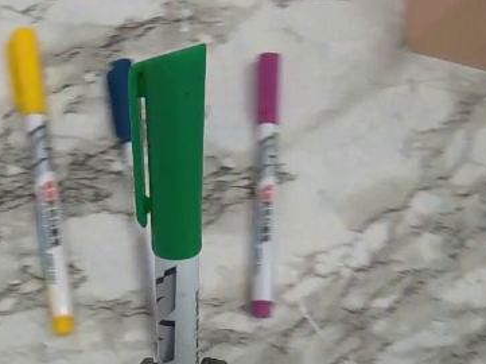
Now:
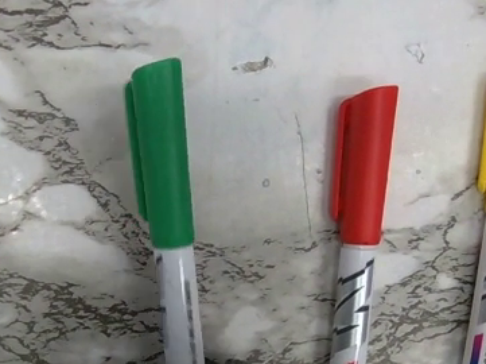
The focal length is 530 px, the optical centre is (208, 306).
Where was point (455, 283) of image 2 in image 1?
[22, 170]
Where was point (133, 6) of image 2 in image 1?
out of view
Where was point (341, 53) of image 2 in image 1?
out of view
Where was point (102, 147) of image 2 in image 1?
out of view
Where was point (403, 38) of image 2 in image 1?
out of view
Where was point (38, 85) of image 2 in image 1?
out of view
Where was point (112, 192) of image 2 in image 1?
out of view
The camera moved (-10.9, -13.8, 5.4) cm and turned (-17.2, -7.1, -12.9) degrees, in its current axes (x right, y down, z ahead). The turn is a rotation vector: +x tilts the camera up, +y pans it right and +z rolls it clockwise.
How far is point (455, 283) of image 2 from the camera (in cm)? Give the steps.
Match in image 1: (22, 170)
Lens distortion: small
With the camera's turn undone = (22, 170) rotated by (17.2, 7.1, 12.9) degrees = (129, -48)
Parallax in y = -48 − 283 = -331 px
Pixels from centre = -48 − 306 = -354 px
Depth = (focal length × move down − pixels from centre × move ahead) / parallax = (530 × (-13.8) − (-354) × 5.4) / (-331) = (-7314 − (-1911.6)) / (-331) = -5402.4 / (-331) = 16.3 cm
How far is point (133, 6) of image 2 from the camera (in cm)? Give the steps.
Match in image 1: out of view, so can't triangulate
Estimated depth ≈ 13.2 cm
